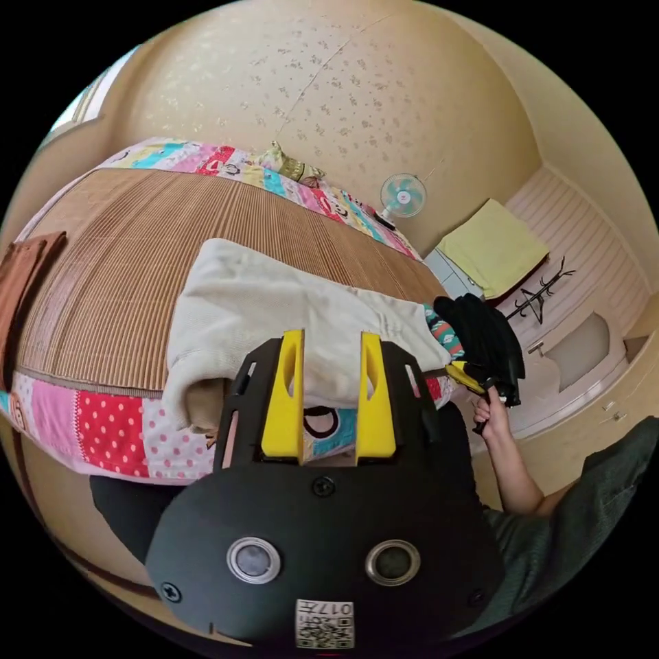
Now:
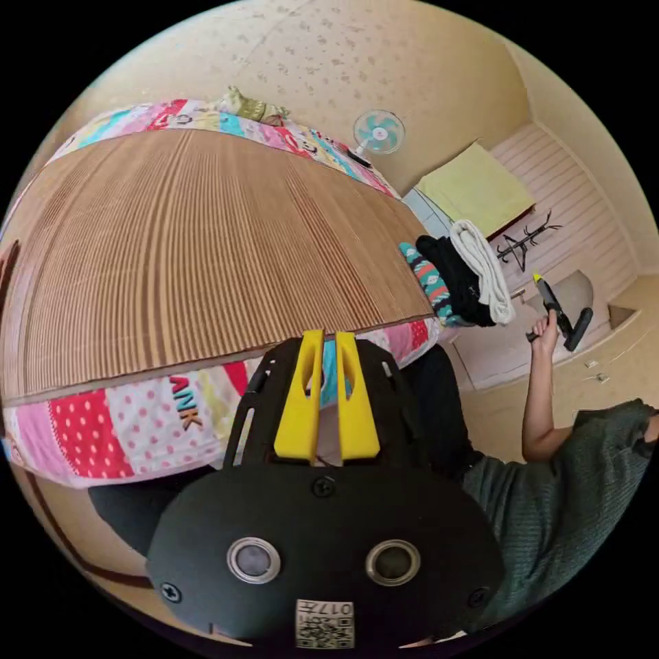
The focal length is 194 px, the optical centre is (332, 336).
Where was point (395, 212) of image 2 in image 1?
[416, 274]
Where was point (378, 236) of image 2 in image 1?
[398, 297]
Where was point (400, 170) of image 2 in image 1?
[422, 232]
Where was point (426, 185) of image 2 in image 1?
[446, 244]
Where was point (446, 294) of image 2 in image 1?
[461, 352]
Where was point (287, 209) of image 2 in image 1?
[319, 270]
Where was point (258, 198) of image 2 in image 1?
[295, 257]
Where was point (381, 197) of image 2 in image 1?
[403, 260]
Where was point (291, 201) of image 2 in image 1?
[322, 263]
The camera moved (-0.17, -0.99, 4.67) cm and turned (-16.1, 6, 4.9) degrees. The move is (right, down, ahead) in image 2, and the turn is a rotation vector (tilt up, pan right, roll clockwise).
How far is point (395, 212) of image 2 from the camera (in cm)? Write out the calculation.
Same point in image 1: (416, 274)
Lens distortion: too large to triangulate
Depth ~ 95.6 cm
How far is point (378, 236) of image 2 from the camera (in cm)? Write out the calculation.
Same point in image 1: (398, 297)
Lens distortion: too large to triangulate
Depth ~ 66.7 cm
